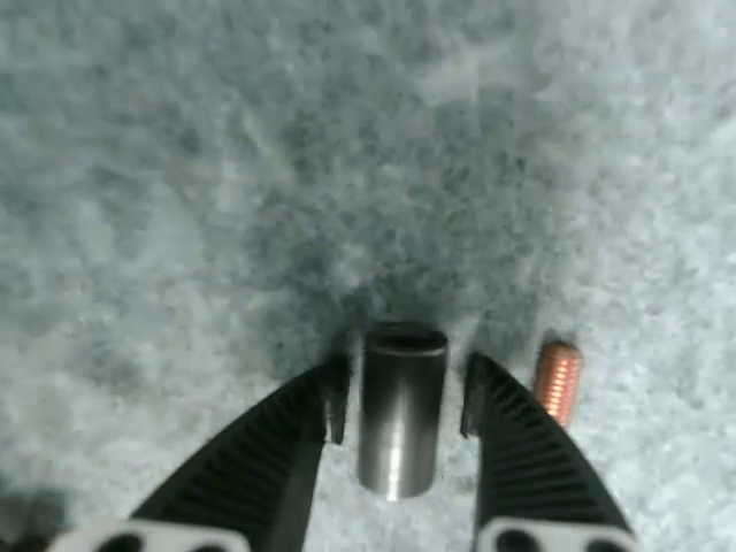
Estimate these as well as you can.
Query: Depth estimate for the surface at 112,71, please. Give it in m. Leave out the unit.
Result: 0.116
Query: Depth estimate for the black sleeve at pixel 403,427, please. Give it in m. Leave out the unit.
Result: 0.128
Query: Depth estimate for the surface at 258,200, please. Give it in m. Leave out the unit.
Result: 0.127
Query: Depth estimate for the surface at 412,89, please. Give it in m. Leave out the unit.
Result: 0.122
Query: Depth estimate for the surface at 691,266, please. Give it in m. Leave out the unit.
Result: 0.139
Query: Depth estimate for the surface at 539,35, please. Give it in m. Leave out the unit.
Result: 0.120
